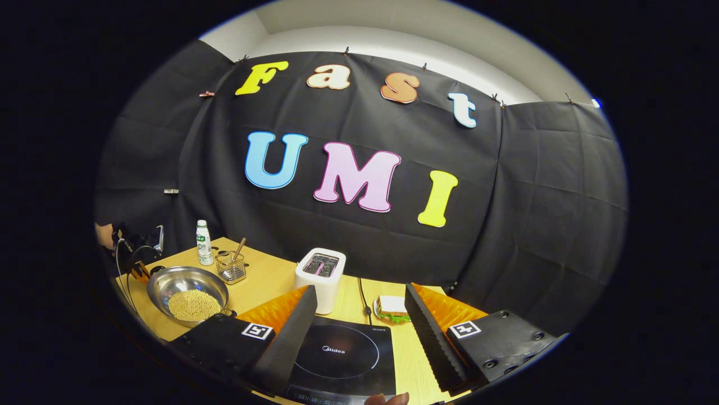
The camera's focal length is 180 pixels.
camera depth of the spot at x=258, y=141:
78.5 cm
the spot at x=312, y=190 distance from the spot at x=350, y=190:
18.7 cm
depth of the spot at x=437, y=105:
87.3 cm
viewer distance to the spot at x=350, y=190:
85.6 cm
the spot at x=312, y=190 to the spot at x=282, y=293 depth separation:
32.8 cm
